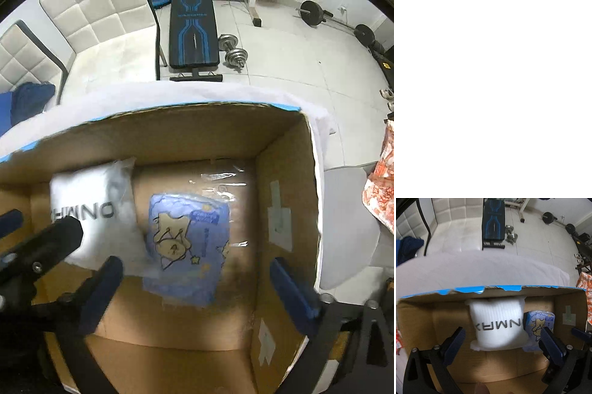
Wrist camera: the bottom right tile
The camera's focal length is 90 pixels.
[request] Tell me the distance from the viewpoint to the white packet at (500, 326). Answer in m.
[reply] I'd estimate 0.142 m.
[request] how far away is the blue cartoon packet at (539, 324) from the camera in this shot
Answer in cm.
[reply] 17.0 cm from the camera.
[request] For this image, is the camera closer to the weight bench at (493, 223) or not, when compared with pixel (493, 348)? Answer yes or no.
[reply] No.
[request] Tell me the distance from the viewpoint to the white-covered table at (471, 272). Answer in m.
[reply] 0.198 m.
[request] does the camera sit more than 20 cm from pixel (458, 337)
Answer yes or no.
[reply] No.
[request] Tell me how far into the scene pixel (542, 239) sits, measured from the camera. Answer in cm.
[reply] Depth: 110.7 cm.
